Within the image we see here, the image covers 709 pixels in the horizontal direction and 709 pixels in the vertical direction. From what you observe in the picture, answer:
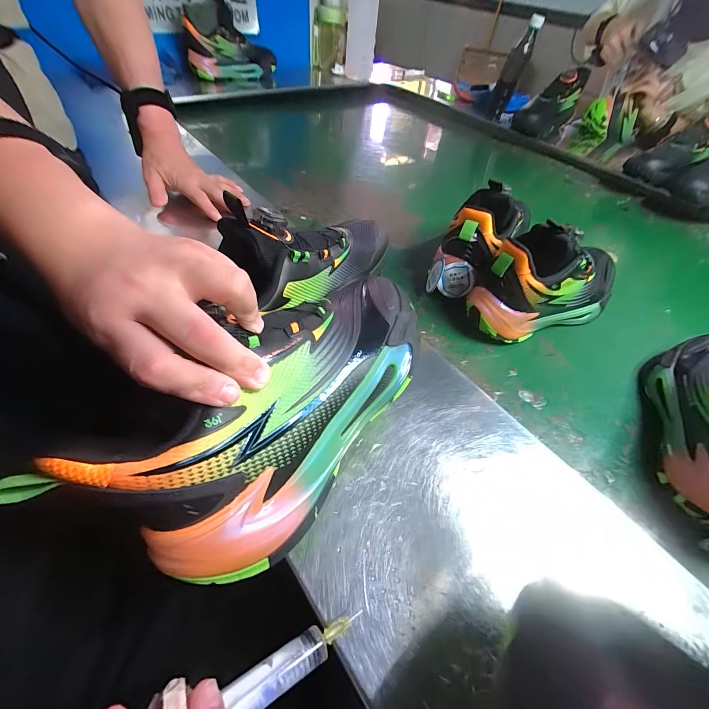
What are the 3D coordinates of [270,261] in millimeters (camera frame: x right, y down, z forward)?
(-67, -74, 251)

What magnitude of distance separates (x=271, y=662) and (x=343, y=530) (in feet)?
0.276

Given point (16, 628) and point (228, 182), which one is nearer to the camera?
point (16, 628)

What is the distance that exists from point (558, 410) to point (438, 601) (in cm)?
25.2

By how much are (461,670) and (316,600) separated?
97mm

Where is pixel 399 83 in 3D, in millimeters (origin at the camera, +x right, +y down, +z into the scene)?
(186, -1118, 1310)

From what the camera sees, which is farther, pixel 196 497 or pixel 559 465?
pixel 559 465

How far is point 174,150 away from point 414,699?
685 mm

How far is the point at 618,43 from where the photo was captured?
0.898m

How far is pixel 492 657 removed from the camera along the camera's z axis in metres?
0.200

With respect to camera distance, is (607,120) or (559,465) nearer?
(559,465)

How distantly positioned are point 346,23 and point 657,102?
1.014 m

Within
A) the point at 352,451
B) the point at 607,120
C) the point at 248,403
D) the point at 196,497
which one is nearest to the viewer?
the point at 196,497

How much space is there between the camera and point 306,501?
18.8 centimetres

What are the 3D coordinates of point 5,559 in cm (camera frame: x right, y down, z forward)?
(-23.1, 13.6, 21.1)

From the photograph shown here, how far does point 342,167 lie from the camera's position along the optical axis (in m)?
0.993

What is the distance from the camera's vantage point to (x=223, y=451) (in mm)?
163

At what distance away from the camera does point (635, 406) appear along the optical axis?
0.377m

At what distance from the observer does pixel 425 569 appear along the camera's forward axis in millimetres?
227

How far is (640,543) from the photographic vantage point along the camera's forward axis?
25.4cm

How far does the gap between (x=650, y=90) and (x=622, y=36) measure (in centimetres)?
16.7

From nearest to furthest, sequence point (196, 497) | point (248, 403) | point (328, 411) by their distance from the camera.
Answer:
point (196, 497) < point (248, 403) < point (328, 411)

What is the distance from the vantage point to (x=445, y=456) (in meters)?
0.282
